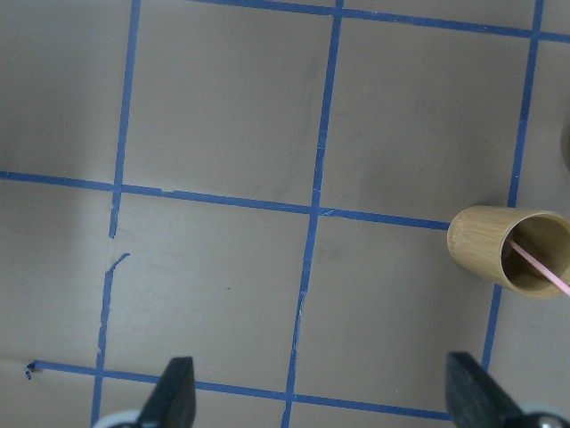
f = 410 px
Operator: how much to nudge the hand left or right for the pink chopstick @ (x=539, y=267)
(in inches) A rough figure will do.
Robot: 9 inches to the right
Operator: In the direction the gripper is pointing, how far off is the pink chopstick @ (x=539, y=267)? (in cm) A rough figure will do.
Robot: 24 centimetres
